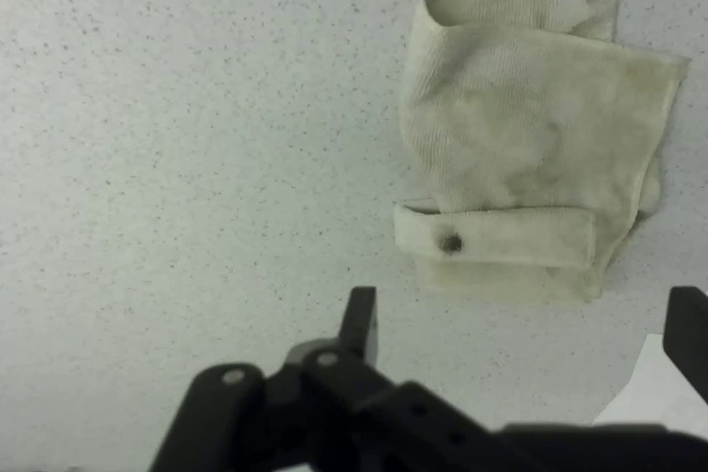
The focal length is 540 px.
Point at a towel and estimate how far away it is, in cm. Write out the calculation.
Pixel: (529, 124)
Edge pixels: (400, 125), (662, 139)
Apparent size = sqrt((662 - 400)**2 + (139 - 125)**2) = 262 px
Physical size ~ 15.6 cm
Distance from the camera = focal length * physical size / apparent size = 540 * 15.6 / 262 = 32.2 cm
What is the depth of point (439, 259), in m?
0.373
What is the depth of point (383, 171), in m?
0.337
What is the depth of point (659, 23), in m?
0.294
